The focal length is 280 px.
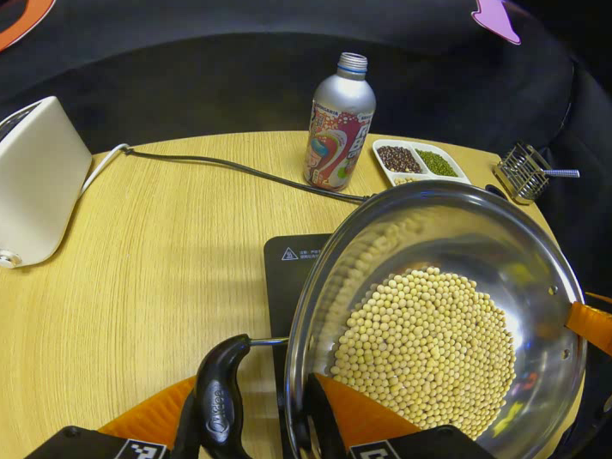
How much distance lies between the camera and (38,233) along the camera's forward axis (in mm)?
196

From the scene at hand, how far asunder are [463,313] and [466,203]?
11.0cm

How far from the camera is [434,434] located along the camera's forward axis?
63mm

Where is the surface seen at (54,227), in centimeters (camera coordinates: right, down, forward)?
(-29.0, -1.6, 22.2)

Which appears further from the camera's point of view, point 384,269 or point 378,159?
point 378,159

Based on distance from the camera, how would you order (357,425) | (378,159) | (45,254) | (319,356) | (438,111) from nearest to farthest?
(357,425) → (319,356) → (45,254) → (378,159) → (438,111)

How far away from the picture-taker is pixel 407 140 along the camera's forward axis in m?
0.470

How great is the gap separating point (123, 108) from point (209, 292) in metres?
0.401

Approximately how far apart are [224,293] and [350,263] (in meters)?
0.132

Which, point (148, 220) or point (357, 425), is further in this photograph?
point (148, 220)

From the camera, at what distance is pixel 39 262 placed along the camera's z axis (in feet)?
0.734

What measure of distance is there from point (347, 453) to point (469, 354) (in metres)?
0.184

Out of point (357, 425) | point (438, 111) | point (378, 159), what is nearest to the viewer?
point (357, 425)

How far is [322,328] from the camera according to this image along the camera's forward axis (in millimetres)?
171

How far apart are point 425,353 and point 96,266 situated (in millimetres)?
341

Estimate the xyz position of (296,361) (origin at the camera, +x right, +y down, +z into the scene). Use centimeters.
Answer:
(-0.3, 7.0, 11.5)

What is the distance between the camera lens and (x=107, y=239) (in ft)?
0.856

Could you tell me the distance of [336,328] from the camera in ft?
0.602

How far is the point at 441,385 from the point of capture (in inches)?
6.60

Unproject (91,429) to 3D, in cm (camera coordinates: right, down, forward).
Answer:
(-19.4, 20.4, 12.6)

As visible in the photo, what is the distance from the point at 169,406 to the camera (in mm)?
85

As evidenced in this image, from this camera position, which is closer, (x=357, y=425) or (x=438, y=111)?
(x=357, y=425)

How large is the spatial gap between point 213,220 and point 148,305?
5.01 inches
